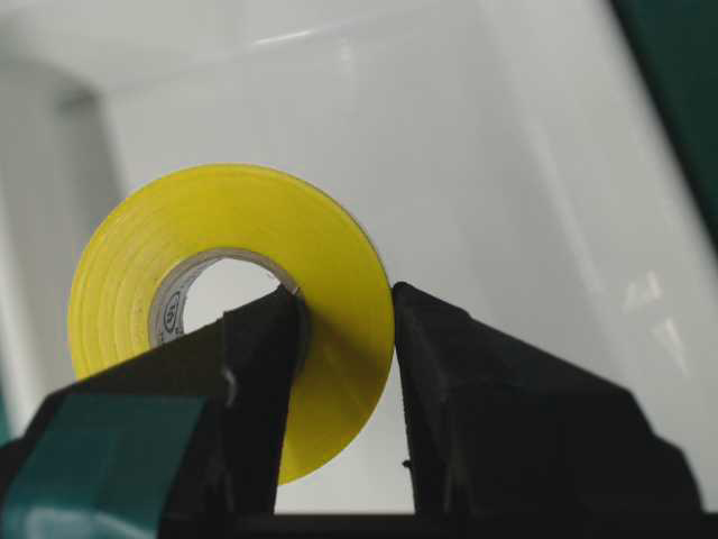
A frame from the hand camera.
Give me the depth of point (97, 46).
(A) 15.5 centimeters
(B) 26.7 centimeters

B

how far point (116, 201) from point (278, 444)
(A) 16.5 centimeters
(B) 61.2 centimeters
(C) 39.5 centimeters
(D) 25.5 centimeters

A

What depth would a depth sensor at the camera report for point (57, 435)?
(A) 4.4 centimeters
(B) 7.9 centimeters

B

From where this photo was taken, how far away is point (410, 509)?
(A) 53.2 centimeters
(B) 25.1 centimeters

B

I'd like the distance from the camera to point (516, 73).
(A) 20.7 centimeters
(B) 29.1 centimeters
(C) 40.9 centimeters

B

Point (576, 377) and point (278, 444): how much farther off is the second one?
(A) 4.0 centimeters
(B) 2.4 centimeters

A

